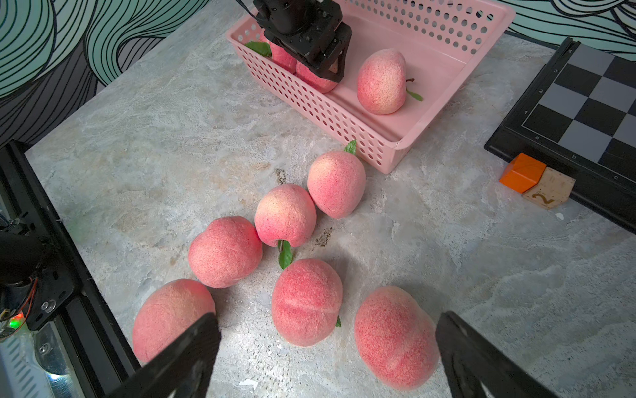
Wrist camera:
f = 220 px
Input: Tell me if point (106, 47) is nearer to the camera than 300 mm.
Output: nope
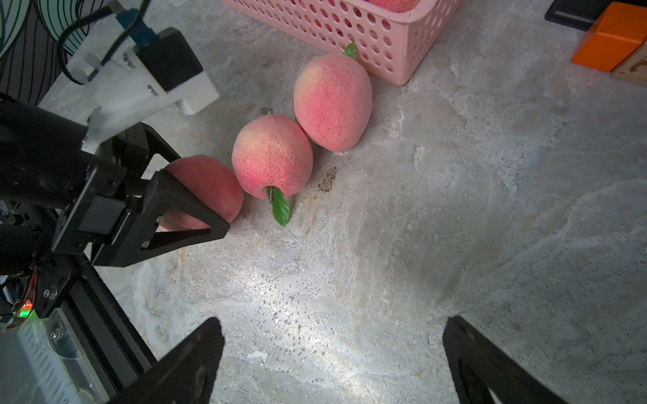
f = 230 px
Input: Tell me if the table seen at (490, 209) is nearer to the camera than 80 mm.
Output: nope
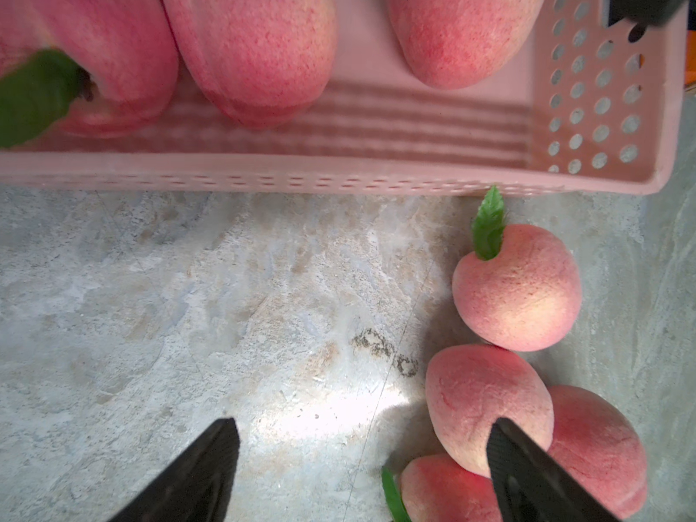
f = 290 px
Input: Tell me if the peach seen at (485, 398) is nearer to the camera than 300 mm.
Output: yep
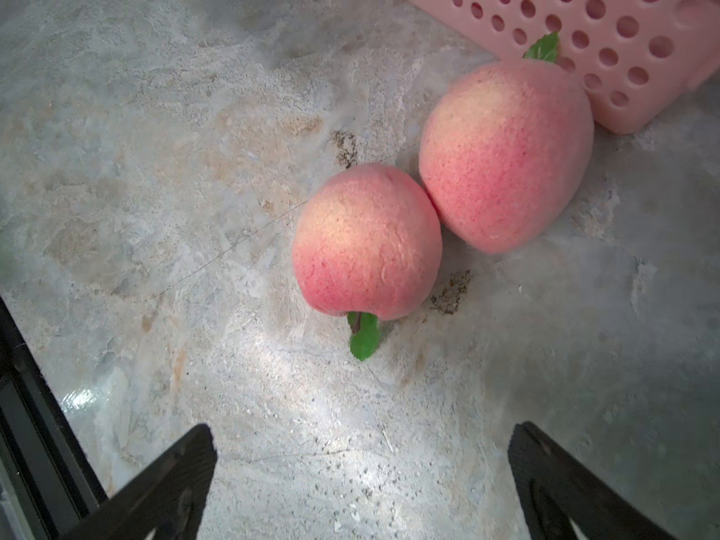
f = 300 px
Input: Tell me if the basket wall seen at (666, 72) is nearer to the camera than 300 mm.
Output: yep
